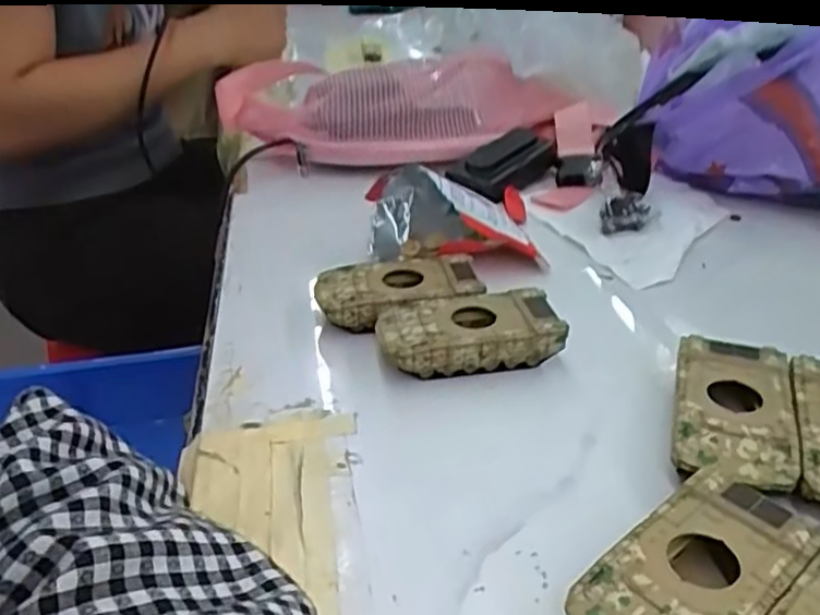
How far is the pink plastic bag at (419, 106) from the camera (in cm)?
67.6
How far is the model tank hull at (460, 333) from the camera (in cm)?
40.9
